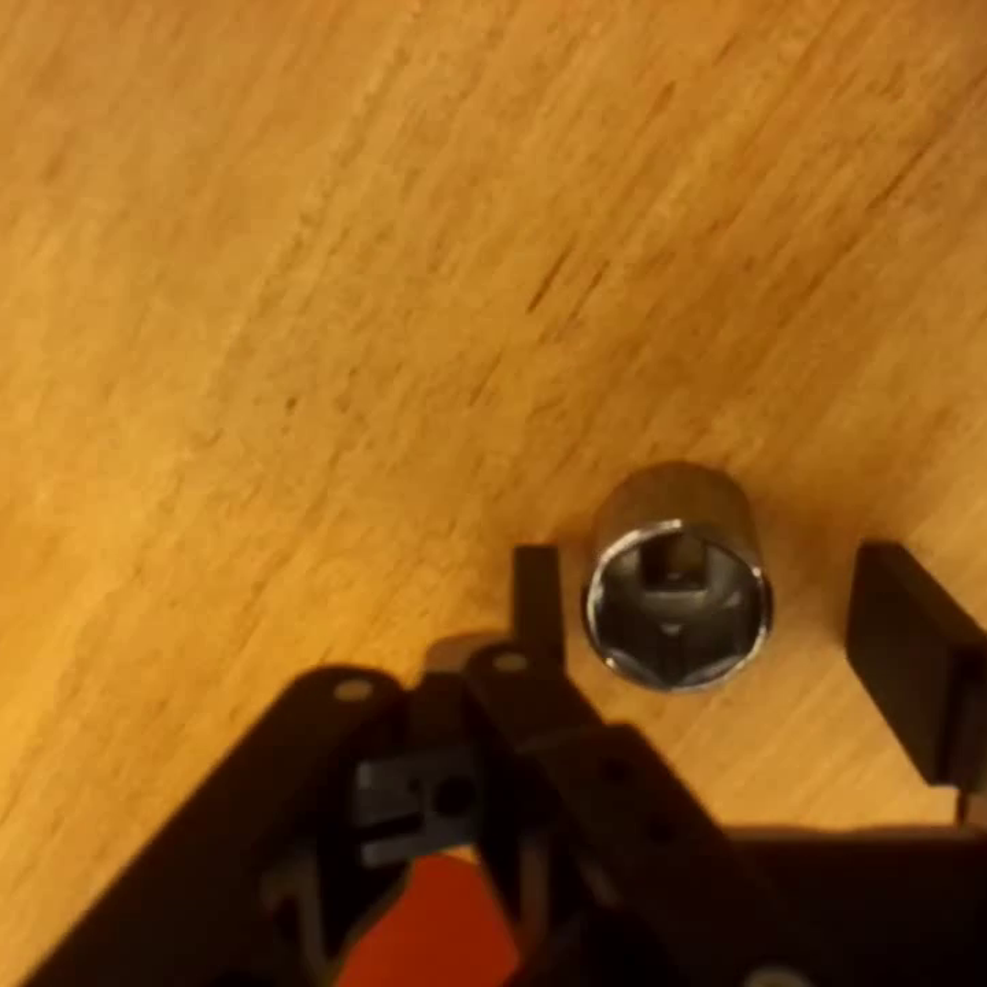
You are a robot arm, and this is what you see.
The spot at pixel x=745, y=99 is zero inches above the work surface.
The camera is six inches above the work surface.
